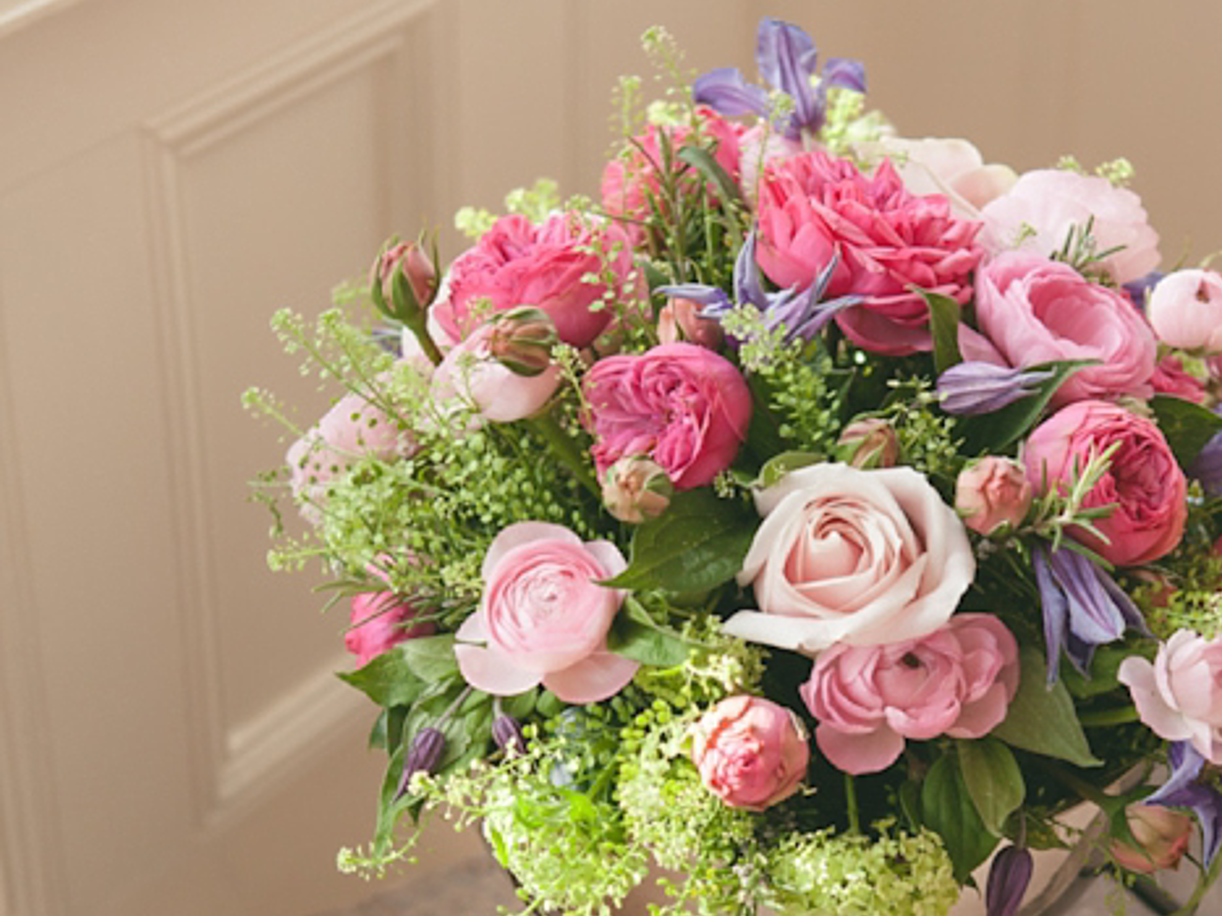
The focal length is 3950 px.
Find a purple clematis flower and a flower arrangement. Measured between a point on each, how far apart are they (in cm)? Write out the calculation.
Purple clematis flower: pixel (781, 82), depth ≈ 138.6 cm
Flower arrangement: pixel (809, 529), depth ≈ 126.2 cm
Gap in the image plane ≈ 16.4 cm
Depth gap = 138.6 − 126.2 = 12.4 cm
Total distance = √(gap in the image plane² + depth gap²) = √(16.4² + 12.4²) = 20.6 cm
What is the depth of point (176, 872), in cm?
187.8
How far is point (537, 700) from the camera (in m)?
1.332
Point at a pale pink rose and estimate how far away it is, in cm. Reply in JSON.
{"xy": [851, 558], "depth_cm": 126.2}
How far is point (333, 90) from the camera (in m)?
1.768
